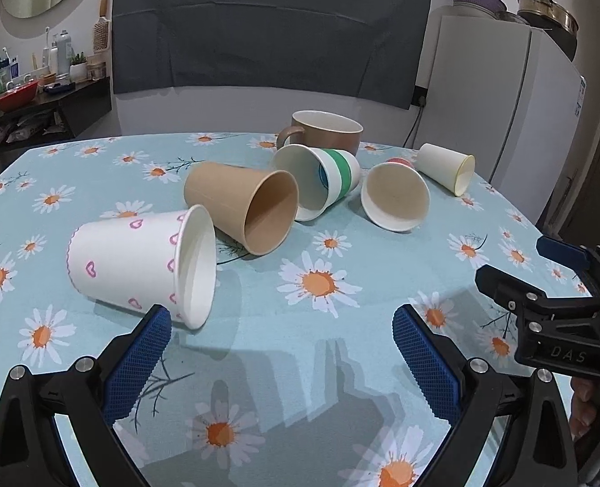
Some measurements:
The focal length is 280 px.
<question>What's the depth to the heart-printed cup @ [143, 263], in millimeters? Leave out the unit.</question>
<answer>127</answer>
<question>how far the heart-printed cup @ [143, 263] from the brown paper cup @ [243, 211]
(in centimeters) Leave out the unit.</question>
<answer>8.0</answer>
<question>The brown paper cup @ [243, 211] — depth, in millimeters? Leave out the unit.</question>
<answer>186</answer>
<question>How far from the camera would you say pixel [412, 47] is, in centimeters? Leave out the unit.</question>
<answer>81.8</answer>
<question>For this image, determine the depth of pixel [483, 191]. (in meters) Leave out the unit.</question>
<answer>0.457</answer>
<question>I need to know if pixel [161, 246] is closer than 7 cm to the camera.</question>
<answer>no</answer>
